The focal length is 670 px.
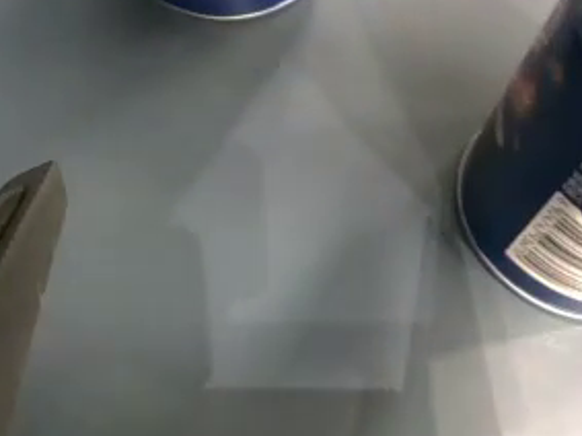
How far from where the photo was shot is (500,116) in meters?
0.15

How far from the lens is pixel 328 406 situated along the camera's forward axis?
0.15 m

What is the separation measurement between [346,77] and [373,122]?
1.7 cm

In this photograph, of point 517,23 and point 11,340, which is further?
point 517,23

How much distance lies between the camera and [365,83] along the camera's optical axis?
19.5cm

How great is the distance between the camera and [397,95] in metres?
0.19

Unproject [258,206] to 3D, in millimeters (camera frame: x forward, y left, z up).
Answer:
(177, 9, 3)

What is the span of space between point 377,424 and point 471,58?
0.358 feet

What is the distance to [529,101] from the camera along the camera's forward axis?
0.444 ft

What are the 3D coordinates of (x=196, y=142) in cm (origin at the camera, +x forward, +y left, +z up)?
(18.5, 2.6, 2.0)

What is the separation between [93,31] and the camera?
0.660 feet

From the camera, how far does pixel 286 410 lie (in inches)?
6.06

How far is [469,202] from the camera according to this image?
0.17 m

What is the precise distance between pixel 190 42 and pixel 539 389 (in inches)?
5.31

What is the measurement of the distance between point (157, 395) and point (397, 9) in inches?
5.23

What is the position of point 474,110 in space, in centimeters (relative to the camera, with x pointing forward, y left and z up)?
(19.2, -5.2, 3.0)

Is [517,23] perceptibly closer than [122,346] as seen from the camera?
No

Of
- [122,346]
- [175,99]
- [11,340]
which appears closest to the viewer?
[11,340]

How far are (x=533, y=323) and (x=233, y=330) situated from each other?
0.242ft

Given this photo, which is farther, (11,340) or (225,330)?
(225,330)

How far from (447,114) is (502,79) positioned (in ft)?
0.07

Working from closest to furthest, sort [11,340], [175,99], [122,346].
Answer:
1. [11,340]
2. [122,346]
3. [175,99]

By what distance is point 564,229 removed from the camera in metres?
0.14
